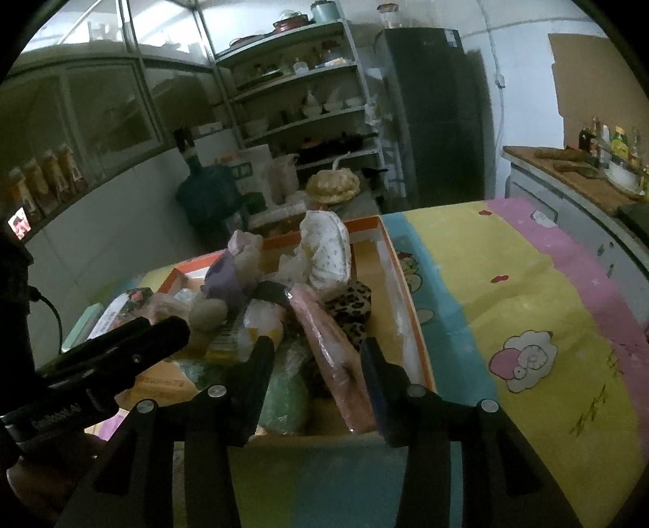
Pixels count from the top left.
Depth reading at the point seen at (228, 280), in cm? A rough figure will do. Depth: 15 centimeters.
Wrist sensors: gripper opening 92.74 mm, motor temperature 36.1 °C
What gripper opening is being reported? 92.74 mm
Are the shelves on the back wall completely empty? No, the shelves hold bowls, pots and other kitchen items.
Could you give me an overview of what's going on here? Black gripper jaws are in front of an orange-rimmed tray filled with bagged and wrapped items, on a table with a colorful cartoon-print cover. Behind it is a kitchen with stocked shelves, a dark fridge and a wooden counter holding bottles.
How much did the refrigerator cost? The photo can't show what the refrigerator cost.
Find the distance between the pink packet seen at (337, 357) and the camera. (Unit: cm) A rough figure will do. Approximately 12 centimeters.
